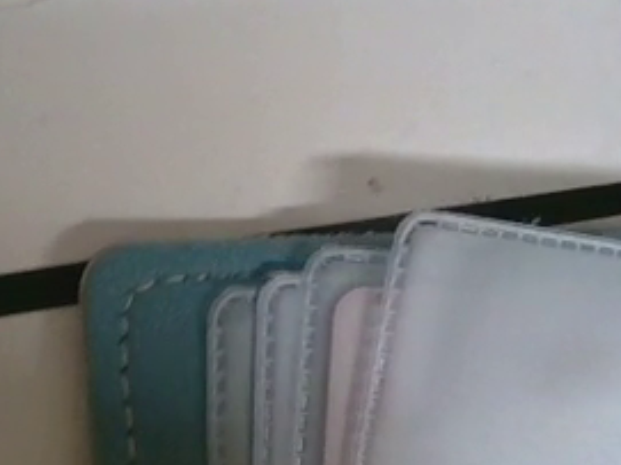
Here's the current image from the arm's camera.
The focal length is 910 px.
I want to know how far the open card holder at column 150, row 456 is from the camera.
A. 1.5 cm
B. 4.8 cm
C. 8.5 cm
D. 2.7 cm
C. 8.5 cm
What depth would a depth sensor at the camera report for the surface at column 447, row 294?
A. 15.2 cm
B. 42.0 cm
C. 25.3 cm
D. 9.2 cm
D. 9.2 cm
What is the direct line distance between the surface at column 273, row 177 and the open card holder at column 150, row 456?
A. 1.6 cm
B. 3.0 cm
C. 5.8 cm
B. 3.0 cm
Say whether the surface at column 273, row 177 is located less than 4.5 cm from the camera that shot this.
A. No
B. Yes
A. No
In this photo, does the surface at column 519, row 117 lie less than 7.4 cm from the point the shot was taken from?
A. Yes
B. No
B. No
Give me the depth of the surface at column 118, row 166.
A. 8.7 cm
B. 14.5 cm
A. 8.7 cm
